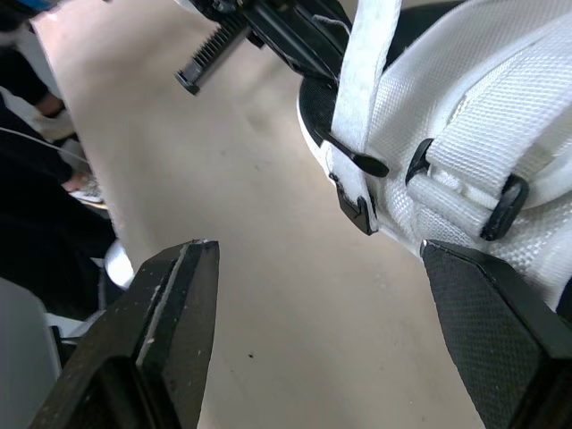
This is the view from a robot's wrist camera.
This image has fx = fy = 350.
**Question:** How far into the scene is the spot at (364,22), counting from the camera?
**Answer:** 94 mm

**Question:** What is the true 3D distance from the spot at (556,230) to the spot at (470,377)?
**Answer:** 37 mm

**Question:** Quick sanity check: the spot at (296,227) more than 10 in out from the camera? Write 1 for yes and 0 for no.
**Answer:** 0

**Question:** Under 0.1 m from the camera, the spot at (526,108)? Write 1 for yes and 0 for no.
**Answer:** 1

